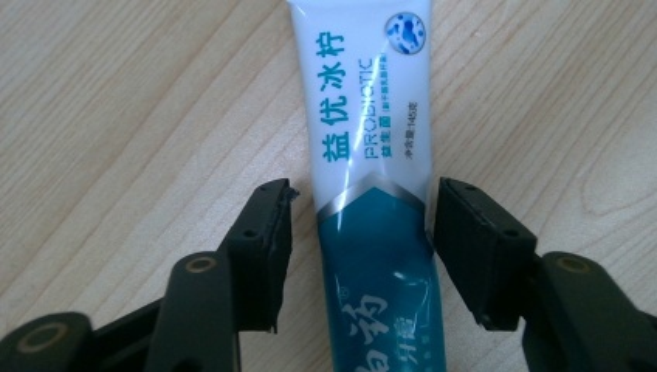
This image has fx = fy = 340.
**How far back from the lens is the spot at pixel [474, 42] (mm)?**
Maybe 110 millimetres.

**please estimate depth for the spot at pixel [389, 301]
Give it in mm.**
Roughly 94 millimetres.

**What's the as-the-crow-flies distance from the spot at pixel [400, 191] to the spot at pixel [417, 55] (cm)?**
~4.0 centimetres

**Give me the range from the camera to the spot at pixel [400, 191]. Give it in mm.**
It's about 96 millimetres away.

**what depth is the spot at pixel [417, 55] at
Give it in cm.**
9.8 centimetres.

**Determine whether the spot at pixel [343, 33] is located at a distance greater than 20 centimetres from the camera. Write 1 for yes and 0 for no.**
0

